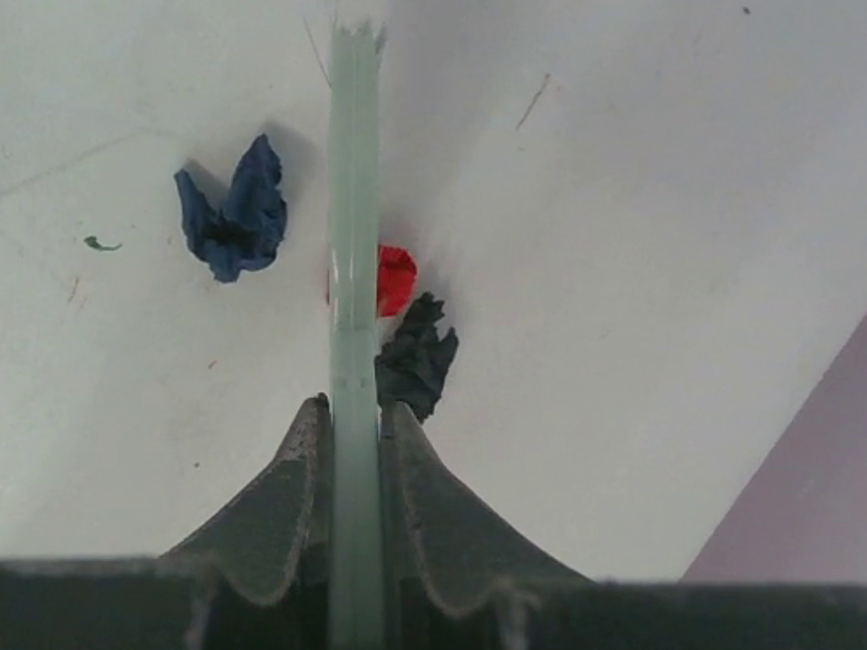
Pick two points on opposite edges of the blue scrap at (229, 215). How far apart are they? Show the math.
Real size ≈ 3.5 cm
Opposite edges: (187, 235), (280, 193)
Size in pixels = √((280 − 187)² + (235 − 193)²) = 102 px
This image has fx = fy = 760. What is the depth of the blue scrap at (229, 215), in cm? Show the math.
Depth = focal length × real size ÷ size in pixels = 760 × 3.5 ÷ 102 = 26.1 cm
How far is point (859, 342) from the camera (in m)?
0.42
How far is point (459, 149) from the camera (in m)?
0.30
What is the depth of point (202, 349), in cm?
29.5
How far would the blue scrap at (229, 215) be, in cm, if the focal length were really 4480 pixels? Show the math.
Depth = focal length × real size ÷ size in pixels = 4480 × 3.5 ÷ 102 = 153.7 cm
